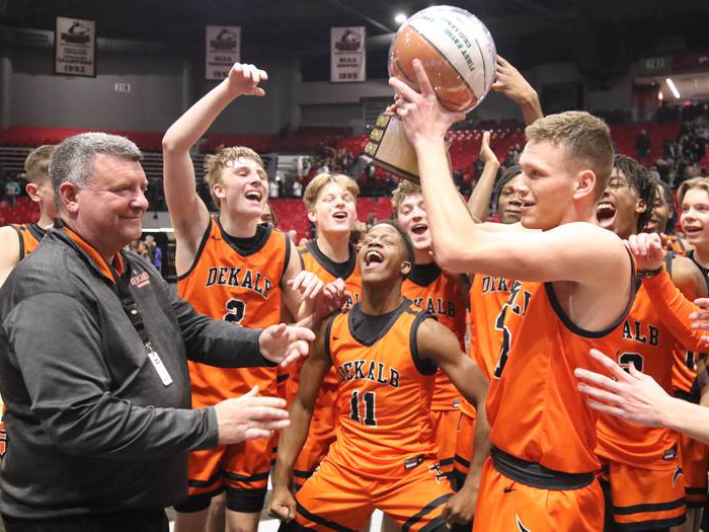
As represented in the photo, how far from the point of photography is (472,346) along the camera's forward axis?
4080 millimetres

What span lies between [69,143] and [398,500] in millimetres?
1999

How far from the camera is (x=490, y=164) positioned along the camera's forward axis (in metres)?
4.32

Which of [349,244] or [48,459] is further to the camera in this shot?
[349,244]

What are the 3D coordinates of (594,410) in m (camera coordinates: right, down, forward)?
(0.83, 0.50, 2.64)

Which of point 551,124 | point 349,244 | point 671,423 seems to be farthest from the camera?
point 349,244

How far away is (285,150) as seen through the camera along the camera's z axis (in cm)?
3121

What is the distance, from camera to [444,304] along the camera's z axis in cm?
424

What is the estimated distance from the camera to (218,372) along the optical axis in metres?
3.81

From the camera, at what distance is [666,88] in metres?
28.4

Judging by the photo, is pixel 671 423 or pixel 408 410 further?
pixel 408 410

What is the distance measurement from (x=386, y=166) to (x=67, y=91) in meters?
28.9

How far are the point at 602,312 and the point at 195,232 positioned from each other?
2.19 meters

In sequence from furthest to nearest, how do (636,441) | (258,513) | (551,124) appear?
(258,513)
(636,441)
(551,124)

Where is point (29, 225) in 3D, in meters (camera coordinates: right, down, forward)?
(-1.70, -0.21, 3.95)

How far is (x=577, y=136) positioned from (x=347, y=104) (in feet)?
101

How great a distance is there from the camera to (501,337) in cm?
380

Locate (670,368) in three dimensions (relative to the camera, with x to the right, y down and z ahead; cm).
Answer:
(138, 45, 332)

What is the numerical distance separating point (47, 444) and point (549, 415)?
162 cm

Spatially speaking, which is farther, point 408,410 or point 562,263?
point 408,410

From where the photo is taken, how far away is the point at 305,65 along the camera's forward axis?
3263cm

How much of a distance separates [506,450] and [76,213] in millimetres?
1679

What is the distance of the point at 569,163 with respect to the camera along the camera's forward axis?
253 centimetres
